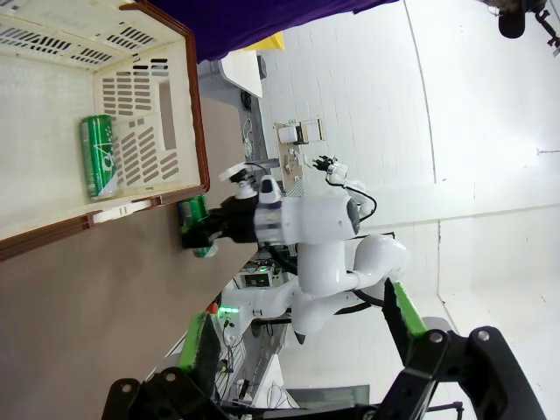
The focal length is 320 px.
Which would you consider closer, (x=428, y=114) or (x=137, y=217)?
(x=137, y=217)

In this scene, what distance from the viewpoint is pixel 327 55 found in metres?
4.031

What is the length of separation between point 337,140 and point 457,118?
5.770ft

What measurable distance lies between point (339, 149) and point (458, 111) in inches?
70.77

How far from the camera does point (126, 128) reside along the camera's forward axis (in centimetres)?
46.2

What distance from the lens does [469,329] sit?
3453 mm

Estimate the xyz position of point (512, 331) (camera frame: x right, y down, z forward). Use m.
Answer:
(2.959, 1.468, 3.085)

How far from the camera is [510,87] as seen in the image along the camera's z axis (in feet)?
11.242

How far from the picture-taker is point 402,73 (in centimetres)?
383.2

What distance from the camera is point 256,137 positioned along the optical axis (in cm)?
432.8

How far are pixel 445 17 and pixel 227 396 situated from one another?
16.163 feet

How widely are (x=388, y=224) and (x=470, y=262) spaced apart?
1478mm

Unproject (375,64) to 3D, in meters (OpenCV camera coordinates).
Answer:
(1.317, -2.083, 3.894)

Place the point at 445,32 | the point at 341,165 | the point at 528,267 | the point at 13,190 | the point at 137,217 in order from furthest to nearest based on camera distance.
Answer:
the point at 528,267 → the point at 445,32 → the point at 341,165 → the point at 137,217 → the point at 13,190

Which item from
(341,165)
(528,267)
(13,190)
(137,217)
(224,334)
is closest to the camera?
(13,190)

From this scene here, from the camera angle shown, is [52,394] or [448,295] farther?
[448,295]

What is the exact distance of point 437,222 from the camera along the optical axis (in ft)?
13.865

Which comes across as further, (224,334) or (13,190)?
(224,334)

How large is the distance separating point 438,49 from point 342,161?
2.172 m

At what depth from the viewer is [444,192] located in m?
4.100

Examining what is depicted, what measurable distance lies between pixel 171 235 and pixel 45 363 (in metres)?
0.422

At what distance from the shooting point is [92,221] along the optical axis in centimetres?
22.9

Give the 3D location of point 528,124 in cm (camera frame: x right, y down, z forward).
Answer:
(362.7, -132.9, 347.3)
